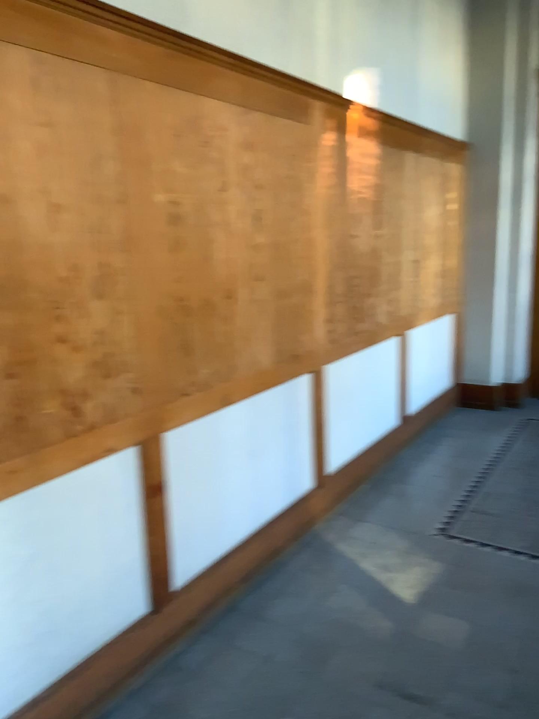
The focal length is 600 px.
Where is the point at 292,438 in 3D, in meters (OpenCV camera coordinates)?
(0.12, 0.45, 3.08)

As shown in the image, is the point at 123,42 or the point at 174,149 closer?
the point at 123,42

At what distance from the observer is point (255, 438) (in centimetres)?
280

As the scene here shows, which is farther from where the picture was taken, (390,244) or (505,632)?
(390,244)

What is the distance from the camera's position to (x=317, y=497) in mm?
3311

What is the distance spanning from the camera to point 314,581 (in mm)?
2736

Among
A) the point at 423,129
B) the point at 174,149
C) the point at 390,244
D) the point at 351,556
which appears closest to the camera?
the point at 174,149

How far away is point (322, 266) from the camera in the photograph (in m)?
3.15

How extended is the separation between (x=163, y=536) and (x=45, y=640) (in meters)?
0.53

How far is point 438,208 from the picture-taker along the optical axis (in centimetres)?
470

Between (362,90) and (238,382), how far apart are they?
1.94 m

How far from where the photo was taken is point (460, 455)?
4.21 meters

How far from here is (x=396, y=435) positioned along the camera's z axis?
169 inches

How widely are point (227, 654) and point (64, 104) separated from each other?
1990 millimetres

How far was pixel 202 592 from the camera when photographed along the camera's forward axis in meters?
2.49

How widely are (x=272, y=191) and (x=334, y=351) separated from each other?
104 cm

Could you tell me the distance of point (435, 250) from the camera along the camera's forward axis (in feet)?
15.4

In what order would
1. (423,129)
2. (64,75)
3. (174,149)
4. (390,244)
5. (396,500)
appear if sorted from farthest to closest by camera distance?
(423,129) → (390,244) → (396,500) → (174,149) → (64,75)

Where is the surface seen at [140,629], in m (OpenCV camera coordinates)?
(-0.47, 1.01, 2.19)

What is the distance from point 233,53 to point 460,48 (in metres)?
3.32

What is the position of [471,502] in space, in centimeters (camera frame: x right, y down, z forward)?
(118, 88, 347)

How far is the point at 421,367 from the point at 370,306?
1.16 meters

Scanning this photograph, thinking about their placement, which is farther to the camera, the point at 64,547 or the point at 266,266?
the point at 266,266
